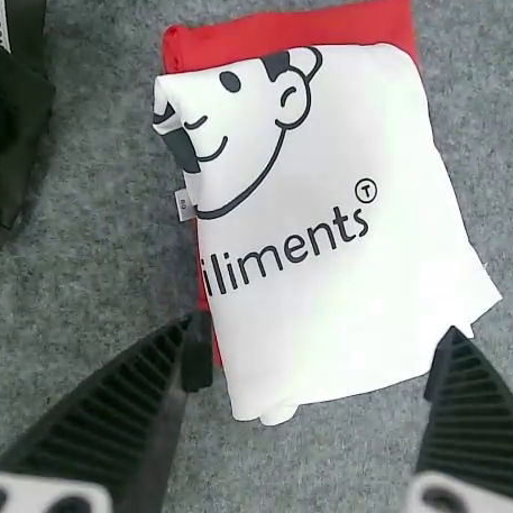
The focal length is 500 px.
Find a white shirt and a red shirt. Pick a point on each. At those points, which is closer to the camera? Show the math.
White shirt: pixel (329, 199), depth ≈ 23.6 cm
Red shirt: pixel (307, 25), depth ≈ 26.7 cm
Comparison: 23.6 < 26.7
Closer to the camera: white shirt
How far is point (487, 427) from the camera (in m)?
0.089
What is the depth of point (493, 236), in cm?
32.0
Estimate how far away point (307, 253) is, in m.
0.236
